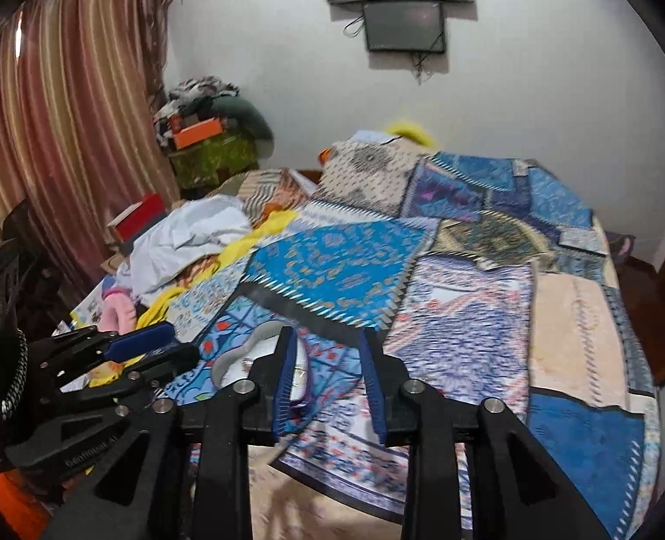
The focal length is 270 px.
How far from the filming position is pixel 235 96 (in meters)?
1.368

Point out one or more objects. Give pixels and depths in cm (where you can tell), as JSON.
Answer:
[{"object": "striped curtain", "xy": [62, 134]}, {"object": "red box", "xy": [137, 217], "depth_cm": 94.8}]

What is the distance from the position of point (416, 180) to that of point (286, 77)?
126.2 centimetres

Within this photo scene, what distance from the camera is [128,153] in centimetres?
124.8

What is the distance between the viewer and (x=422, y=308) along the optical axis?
31.0 cm

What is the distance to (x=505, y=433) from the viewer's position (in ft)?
0.173

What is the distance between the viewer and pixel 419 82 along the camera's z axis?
108.5 centimetres

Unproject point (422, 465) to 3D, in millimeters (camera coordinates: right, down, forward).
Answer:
(22, 46, 48)

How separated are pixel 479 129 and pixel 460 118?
0.376 feet

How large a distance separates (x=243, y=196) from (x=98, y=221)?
1.083 m

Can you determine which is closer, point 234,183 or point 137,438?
point 137,438

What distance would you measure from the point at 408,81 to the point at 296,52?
0.668 metres

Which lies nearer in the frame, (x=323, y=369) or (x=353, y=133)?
(x=323, y=369)

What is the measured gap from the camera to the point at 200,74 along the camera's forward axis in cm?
142.5

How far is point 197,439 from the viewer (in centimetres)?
6.2

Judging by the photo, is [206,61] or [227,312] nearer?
[227,312]

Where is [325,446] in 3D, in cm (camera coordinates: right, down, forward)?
(-0.4, 12.7, 16.4)

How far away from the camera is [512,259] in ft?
1.230
